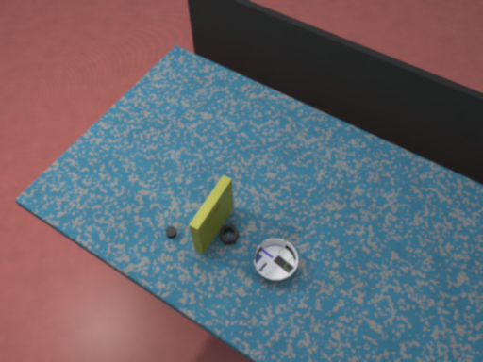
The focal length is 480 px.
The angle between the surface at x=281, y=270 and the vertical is 90 deg.
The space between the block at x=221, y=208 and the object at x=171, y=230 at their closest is 54mm.
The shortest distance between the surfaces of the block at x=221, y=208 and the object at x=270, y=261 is 97mm.
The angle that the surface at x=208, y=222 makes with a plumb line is 1 deg.
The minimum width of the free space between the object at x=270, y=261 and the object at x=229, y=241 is 51mm.
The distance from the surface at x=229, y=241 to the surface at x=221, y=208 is 75mm.
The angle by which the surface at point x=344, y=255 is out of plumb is 90 deg.
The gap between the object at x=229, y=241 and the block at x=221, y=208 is 7mm.
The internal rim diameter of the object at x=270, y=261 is 87mm.
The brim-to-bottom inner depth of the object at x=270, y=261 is 23mm.
